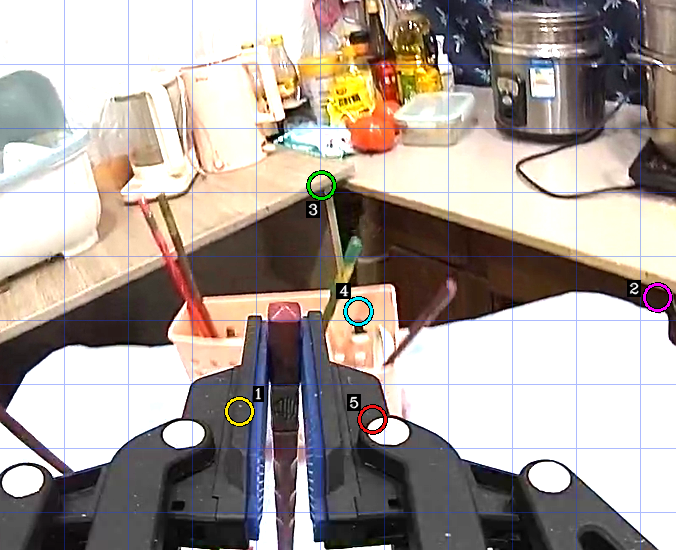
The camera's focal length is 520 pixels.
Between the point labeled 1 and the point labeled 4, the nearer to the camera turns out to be the point labeled 1.
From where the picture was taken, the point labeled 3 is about 91.5 cm away.
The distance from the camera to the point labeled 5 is 8.8 cm.
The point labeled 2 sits 60.4 cm from the camera.
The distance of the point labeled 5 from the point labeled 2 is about 66.8 cm.
